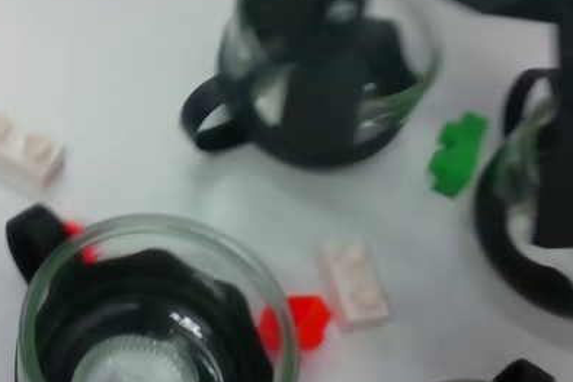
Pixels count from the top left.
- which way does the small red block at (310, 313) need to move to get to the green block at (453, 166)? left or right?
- Right.
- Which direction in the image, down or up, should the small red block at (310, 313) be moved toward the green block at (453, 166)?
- Up.
